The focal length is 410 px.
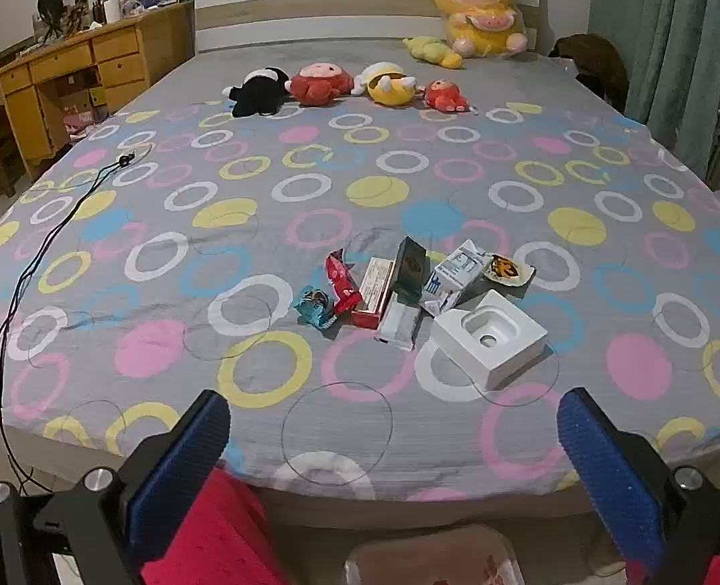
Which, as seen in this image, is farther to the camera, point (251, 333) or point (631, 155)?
point (631, 155)

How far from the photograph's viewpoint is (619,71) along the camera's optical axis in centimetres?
135.1

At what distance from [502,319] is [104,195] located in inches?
32.09

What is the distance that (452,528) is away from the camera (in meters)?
0.50

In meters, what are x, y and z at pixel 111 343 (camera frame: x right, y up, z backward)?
(-0.323, -0.068, -0.462)

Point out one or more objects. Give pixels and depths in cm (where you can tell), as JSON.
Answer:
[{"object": "blue wrapper", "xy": [315, 306], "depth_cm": 47.5}, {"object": "black cable", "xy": [15, 309]}, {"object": "bed", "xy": [162, 385], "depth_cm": 41.9}, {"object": "round orange packet", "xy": [508, 269], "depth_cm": 53.8}, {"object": "dark narrow box", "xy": [410, 269], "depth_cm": 50.1}, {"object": "red-and-white box", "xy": [375, 294], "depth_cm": 48.7}]

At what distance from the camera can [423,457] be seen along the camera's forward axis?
36.5 centimetres

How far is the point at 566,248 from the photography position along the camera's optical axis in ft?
1.90

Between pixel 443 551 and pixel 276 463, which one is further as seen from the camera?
pixel 443 551

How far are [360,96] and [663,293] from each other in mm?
965

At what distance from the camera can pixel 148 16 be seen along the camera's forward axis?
1.38 m

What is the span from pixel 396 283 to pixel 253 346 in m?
0.18

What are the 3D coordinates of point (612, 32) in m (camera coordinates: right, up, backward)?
(1.166, 1.221, -1.370)

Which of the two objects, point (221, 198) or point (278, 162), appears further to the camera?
point (278, 162)

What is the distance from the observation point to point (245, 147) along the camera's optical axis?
0.87 m

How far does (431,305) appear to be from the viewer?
477 millimetres

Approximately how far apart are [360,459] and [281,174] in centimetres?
57.2

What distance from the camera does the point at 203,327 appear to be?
483mm
